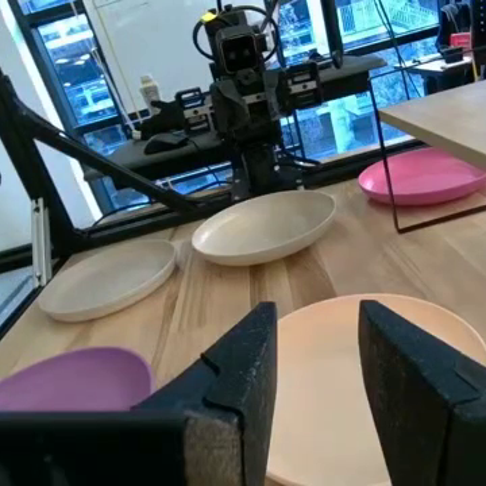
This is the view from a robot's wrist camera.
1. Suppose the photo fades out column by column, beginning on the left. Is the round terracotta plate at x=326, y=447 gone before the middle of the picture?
no
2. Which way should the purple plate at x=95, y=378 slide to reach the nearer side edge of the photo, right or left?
left
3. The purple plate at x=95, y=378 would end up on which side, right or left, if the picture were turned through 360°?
left
